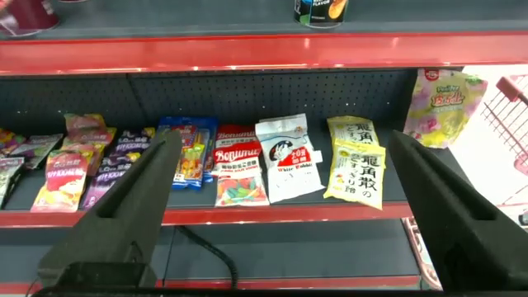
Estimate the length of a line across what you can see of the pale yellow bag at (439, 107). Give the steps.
True span ≈ 15.3 cm
Edges: (411, 100), (471, 115)
Span in the image = √((471 - 411)² + (115 - 100)²) = 62 px
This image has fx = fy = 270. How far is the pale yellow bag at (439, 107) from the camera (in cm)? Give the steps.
Depth = focal length · true span / span in the image = 270 · 15.3 / 62 = 66.6 cm
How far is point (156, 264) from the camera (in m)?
0.94
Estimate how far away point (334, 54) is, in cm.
33.3
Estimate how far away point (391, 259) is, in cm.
93.7
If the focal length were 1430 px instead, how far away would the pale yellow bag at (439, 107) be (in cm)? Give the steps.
Depth = focal length · true span / span in the image = 1430 · 15.3 / 62 = 352.9 cm
